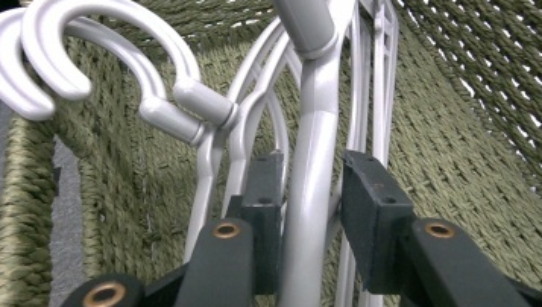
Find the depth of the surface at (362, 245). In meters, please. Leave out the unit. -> 0.084
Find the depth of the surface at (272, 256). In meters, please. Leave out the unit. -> 0.077
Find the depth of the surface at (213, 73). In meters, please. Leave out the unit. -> 0.271
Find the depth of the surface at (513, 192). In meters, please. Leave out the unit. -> 0.209
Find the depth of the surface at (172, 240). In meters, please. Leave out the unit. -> 0.208
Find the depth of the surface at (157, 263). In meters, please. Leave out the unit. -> 0.201
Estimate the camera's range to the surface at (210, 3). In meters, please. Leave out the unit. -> 0.266
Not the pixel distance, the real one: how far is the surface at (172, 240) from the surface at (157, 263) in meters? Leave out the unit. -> 0.015
